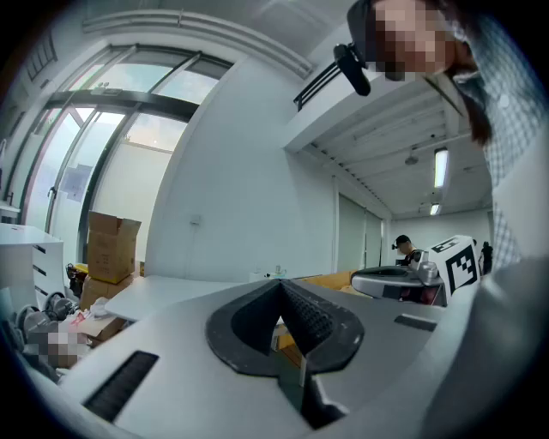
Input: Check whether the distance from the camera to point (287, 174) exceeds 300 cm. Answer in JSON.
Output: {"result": false}
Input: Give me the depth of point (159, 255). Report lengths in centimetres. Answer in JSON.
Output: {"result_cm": 81}
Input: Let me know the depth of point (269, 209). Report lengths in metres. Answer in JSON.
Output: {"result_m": 1.41}
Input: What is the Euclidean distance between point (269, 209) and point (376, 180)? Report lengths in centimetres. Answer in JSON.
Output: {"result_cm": 271}
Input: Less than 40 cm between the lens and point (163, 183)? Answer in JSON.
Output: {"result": false}
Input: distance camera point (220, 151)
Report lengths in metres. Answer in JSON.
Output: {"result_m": 1.18}
